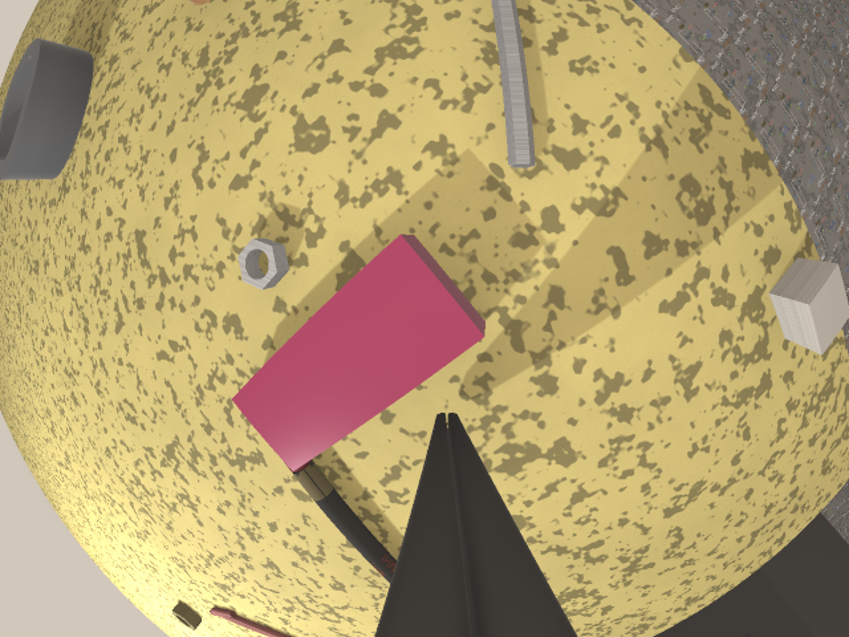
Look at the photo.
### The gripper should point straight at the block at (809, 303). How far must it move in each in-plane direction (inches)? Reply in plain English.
In the plane normal to the approach direction, the tool must move to align with the block at (809, 303) by 4.7 inches to the right and 2.2 inches up.

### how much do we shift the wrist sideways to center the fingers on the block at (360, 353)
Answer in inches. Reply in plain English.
To be in line with the block at (360, 353), the fingertips should slide 1.0 inches to the left.

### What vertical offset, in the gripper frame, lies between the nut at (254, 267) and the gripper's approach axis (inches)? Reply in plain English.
Measured in the wrist cam image, the nut at (254, 267)'s vertical distance from the end effector's aim line is 1.8 inches up.

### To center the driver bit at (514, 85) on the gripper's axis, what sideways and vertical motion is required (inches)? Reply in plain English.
Before approaching the driver bit at (514, 85), the arm must first move 0.8 inches to the right and 4.1 inches up.

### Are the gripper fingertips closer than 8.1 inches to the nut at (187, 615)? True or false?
false

